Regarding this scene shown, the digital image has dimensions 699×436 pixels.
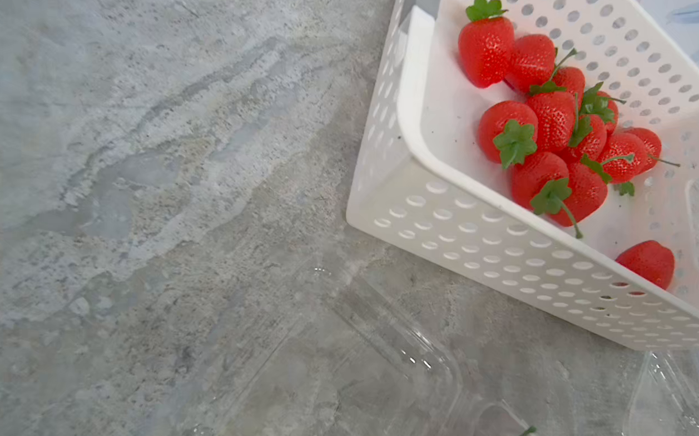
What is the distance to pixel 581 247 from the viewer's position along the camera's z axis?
152 mm

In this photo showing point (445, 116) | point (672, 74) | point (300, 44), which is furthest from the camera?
point (672, 74)

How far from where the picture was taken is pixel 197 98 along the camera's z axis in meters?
0.20

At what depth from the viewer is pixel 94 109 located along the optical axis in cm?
17.5

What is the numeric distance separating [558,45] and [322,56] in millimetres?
195

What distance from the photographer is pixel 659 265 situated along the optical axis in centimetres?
26.7

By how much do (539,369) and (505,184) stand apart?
0.406 feet

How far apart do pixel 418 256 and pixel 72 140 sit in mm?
168

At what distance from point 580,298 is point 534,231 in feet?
0.28

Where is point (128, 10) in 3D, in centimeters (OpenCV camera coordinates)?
(-10.2, -9.0, 19.7)

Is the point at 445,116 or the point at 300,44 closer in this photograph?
the point at 300,44

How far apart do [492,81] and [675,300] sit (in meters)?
0.18

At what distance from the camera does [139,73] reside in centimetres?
18.9

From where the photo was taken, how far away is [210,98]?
198 millimetres

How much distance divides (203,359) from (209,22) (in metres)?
0.16

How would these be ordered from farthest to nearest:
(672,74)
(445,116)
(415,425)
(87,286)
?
1. (672,74)
2. (445,116)
3. (415,425)
4. (87,286)

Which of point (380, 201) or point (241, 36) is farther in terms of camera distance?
point (241, 36)

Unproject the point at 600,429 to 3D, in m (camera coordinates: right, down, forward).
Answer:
(0.175, 0.138, 0.230)

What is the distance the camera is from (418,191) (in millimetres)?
148

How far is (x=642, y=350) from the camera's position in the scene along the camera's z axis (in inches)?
10.35

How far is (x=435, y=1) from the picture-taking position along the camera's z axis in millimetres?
161

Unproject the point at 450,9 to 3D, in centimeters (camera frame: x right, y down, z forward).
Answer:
(8.1, -15.2, 30.3)
